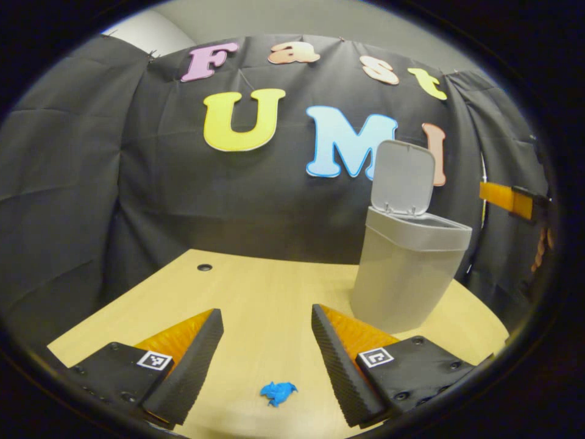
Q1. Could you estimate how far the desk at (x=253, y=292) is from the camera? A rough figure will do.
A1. 55 cm.

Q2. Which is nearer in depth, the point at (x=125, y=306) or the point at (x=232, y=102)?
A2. The point at (x=125, y=306).

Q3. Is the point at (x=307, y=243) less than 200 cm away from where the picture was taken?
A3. Yes.

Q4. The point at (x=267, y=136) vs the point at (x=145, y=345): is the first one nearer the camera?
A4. No.

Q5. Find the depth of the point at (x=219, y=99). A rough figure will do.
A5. 66 cm.

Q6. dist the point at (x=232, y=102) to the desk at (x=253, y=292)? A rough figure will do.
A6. 85 cm.

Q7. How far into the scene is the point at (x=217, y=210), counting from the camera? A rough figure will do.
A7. 77 cm.

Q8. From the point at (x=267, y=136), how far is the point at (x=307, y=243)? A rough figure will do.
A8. 52 cm.

